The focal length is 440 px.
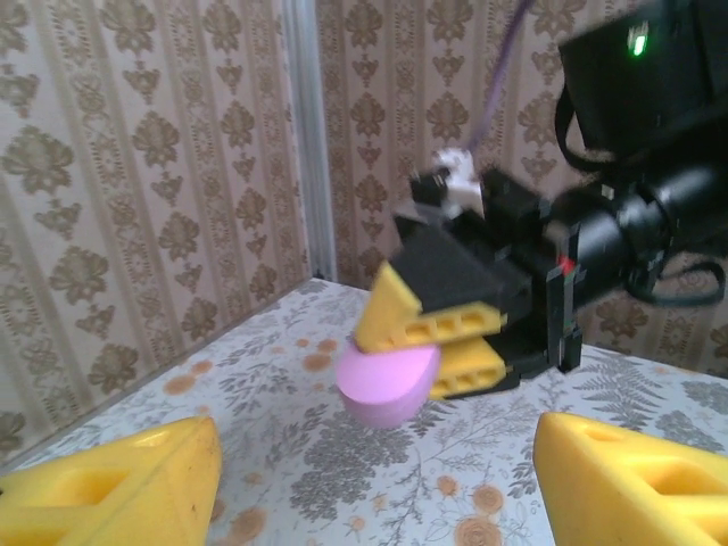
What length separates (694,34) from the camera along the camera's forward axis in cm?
19.1

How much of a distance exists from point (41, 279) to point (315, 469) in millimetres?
370

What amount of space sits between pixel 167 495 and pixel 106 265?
566mm

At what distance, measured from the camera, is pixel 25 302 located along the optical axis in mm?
483

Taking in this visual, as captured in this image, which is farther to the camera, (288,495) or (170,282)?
(170,282)

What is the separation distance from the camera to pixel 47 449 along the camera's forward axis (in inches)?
19.19

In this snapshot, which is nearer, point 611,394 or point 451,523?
point 451,523

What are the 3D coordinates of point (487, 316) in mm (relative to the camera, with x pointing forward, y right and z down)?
(185, 50, 18)

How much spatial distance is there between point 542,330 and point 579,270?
0.032m

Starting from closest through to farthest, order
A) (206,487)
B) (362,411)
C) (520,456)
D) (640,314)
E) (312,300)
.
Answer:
1. (206,487)
2. (362,411)
3. (520,456)
4. (640,314)
5. (312,300)

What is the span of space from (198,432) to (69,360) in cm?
56.4

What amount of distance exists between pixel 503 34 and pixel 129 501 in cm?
66.5

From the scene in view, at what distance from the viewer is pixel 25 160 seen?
18.09 inches

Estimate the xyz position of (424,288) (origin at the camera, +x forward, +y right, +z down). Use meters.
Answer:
(0.189, 0.024, 0.006)

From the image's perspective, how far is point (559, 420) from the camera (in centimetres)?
8.3

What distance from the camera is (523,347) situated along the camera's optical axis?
21.7 centimetres

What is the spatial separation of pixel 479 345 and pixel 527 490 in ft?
0.899

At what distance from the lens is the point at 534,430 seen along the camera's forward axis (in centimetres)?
48.2

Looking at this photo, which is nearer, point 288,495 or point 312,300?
point 288,495

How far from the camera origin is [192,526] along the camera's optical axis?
80 mm

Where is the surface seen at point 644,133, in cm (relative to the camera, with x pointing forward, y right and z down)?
(20.4, 12.8, -6.5)

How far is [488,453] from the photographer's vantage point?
0.457 metres

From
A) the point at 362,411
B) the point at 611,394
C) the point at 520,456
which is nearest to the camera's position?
the point at 362,411
